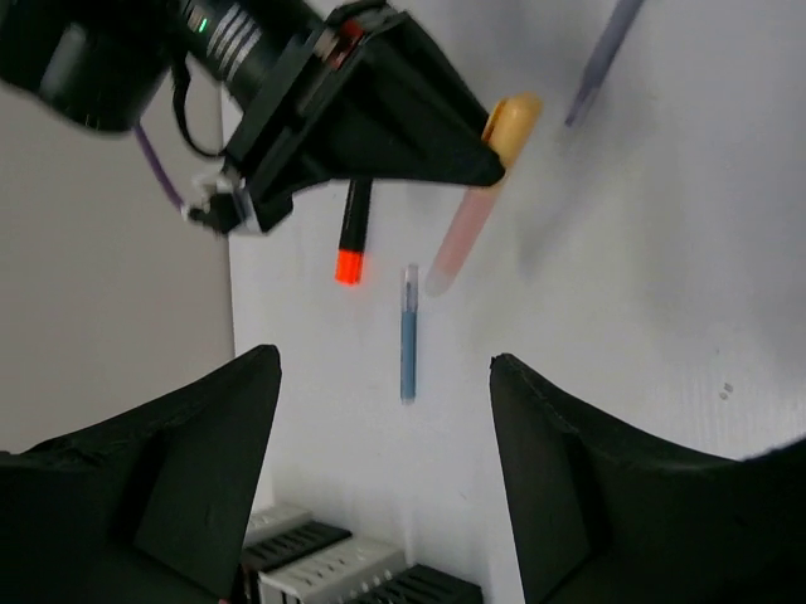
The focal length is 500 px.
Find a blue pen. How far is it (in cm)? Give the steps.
Location: (409, 273)
Endpoints: (407, 400), (410, 264)
Apparent span = √((410 − 407)² + (400 − 264)²) = 136 px
Actual span ≈ 11.7 cm
Distance from the camera = focal length × actual span / apparent span = 500 × 11.7 / 136 = 43.0 cm
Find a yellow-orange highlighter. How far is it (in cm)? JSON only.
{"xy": [510, 125], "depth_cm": 21.4}
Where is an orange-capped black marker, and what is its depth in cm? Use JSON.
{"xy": [359, 195], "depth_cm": 45.9}
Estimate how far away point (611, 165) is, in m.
0.293
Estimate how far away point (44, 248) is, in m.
0.564
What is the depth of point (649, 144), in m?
0.277
